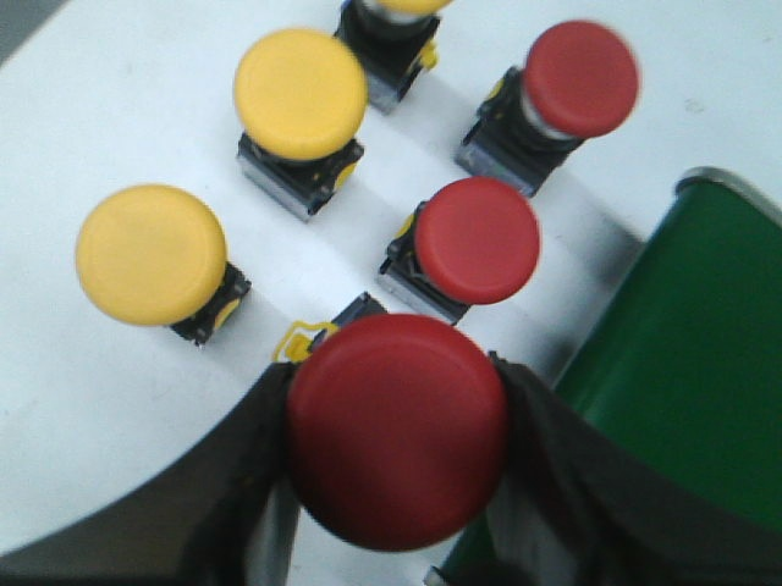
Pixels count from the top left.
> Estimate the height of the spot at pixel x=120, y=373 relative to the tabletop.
0.0 in
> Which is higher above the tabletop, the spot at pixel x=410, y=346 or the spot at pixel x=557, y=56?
The spot at pixel x=410, y=346
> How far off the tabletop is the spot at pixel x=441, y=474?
5.3 in
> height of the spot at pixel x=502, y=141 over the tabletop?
1.5 in
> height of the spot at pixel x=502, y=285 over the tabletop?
2.9 in
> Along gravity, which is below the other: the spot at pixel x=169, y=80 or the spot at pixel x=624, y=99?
The spot at pixel x=169, y=80
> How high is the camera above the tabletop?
9.4 in
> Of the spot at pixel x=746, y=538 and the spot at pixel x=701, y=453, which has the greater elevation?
The spot at pixel x=746, y=538
